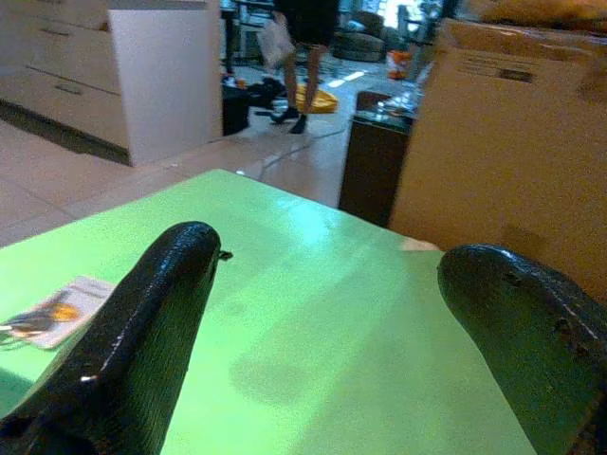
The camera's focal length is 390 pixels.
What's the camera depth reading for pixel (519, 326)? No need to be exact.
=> The camera is 0.08m from pixel (519, 326).
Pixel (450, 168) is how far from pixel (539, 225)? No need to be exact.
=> Estimated: 0.12m.
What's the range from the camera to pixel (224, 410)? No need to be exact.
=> The camera is 0.27m from pixel (224, 410).
